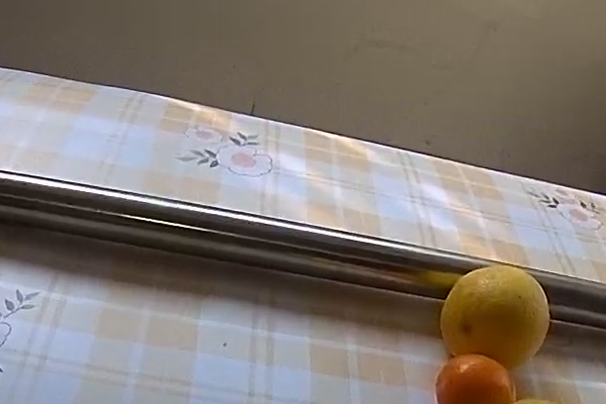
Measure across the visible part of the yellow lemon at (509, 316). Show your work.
Physical span ≈ 5.6 cm
Endpoints: (444, 302), (548, 325)
Span in the image = √((548 − 444)² + (325 − 302)²) = 107 px
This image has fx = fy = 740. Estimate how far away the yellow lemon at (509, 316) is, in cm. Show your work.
Depth = focal length × physical span / span in the image = 740 × 5.6 / 107 = 38.7 cm
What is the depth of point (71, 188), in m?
0.380
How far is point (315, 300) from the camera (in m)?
0.405
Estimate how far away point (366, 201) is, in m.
0.500
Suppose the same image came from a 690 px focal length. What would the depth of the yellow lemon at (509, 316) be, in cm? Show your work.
Depth = focal length × physical span / span in the image = 690 × 5.6 / 107 = 36.1 cm
